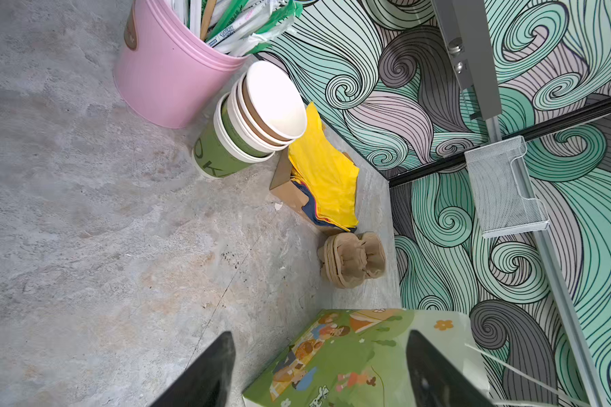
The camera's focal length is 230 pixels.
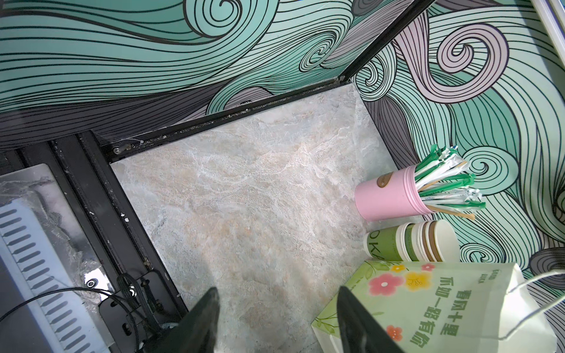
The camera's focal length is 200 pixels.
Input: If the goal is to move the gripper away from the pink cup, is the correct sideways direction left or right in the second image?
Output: left
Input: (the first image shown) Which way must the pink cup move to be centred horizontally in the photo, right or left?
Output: right
